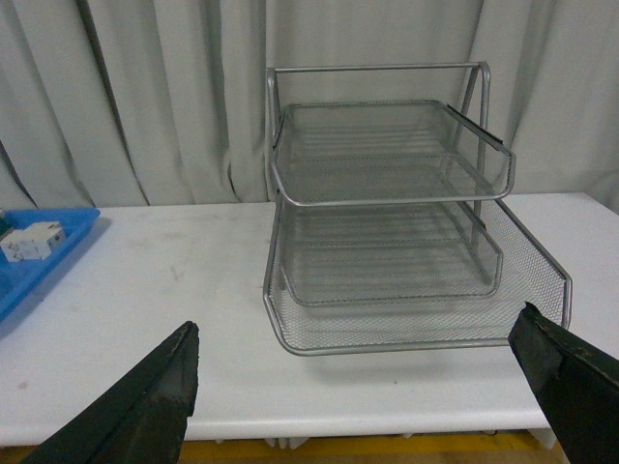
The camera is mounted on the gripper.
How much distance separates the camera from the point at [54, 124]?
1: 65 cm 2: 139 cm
1
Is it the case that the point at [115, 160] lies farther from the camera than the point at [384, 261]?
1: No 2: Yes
2
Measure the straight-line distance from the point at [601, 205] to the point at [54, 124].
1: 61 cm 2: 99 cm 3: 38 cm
2
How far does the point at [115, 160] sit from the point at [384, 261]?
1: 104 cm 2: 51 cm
2
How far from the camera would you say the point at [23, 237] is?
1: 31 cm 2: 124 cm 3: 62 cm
3
